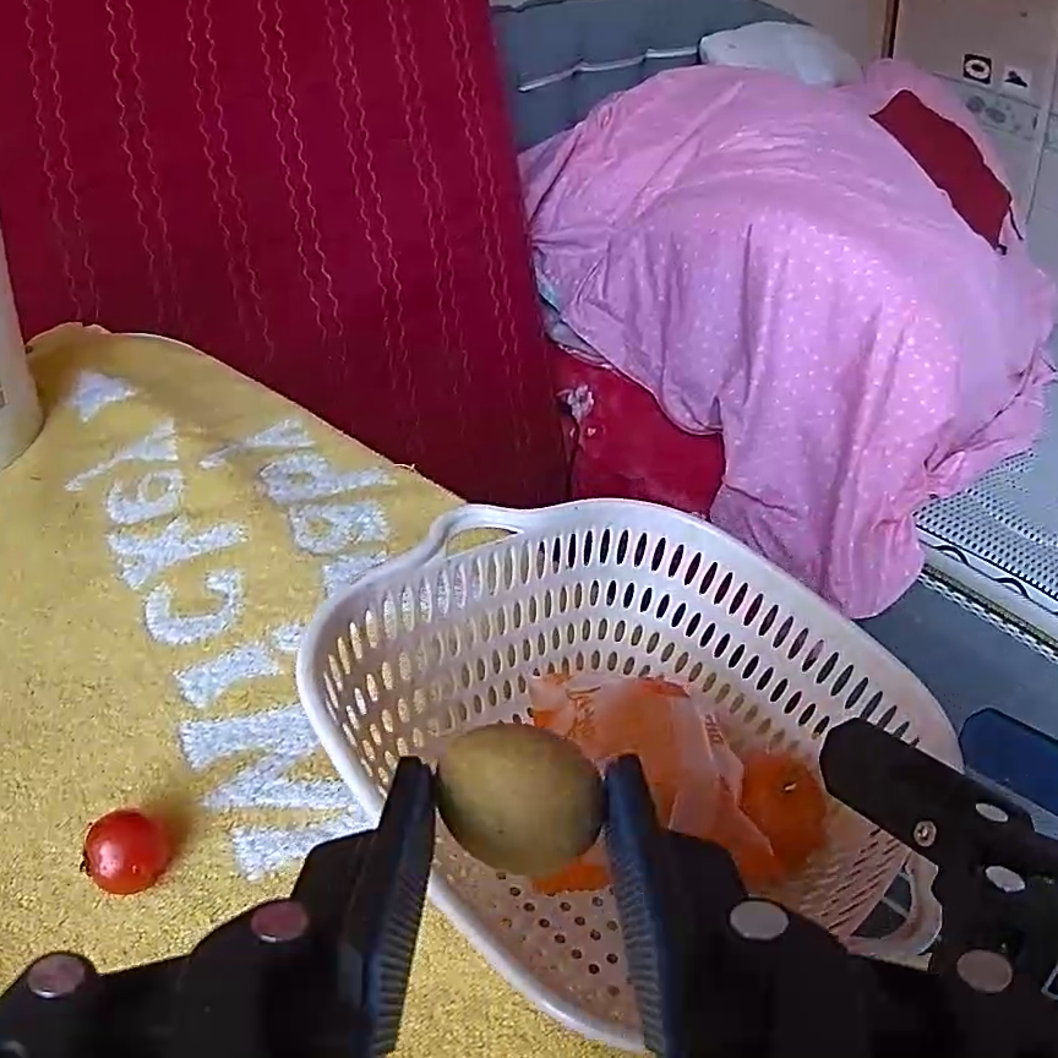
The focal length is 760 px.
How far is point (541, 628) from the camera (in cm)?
26.9
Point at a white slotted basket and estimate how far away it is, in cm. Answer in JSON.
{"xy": [328, 660], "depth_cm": 19.8}
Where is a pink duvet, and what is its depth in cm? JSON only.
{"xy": [795, 293], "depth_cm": 92.0}
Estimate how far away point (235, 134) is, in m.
0.756
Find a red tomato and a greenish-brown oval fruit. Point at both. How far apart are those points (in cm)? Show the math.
Red tomato: pixel (124, 852), depth ≈ 19.8 cm
Greenish-brown oval fruit: pixel (518, 801), depth ≈ 11.4 cm
Difference across the image ≈ 13.0 cm
Depth difference = 19.8 - 11.4 = 8.4 cm
Total distance = √(difference across the image² + depth difference²) = √(13.0² + 8.4²) = 15.5 cm
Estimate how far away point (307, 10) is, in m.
0.744
